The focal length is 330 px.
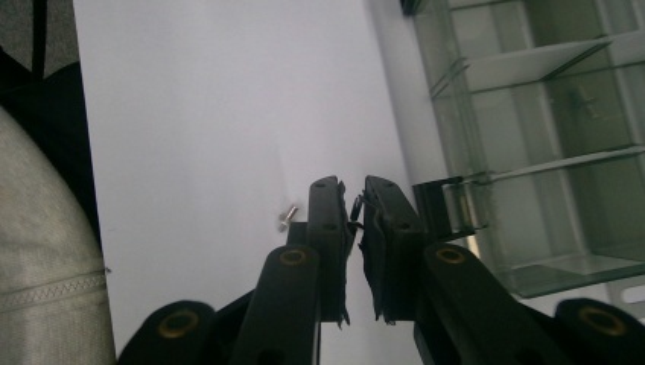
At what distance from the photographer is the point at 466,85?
136 mm

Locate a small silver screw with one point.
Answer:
[286,218]

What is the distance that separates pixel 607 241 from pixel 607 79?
0.246 ft

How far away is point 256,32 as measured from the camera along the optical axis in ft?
0.580

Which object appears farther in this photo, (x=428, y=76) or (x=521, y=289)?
(x=428, y=76)

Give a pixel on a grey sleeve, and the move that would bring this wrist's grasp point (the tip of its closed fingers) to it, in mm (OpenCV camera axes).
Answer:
[47, 251], offset (-182, 35, 94)

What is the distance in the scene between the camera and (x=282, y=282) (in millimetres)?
63

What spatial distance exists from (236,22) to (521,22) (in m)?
0.156

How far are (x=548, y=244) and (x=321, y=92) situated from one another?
14.2 cm

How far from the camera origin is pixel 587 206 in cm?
16.4

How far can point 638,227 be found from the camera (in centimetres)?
13.9

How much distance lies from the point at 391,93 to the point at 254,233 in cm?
10.3

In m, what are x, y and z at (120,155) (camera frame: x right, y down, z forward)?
(-0.104, -0.014, 0.170)

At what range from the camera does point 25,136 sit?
0.239 m

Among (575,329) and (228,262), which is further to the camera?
(228,262)

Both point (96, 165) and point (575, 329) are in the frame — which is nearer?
point (575, 329)

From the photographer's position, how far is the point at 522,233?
0.170 metres

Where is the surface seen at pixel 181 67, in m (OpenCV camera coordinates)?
(-0.074, -0.062, 0.174)

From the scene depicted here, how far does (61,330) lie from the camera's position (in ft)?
0.658
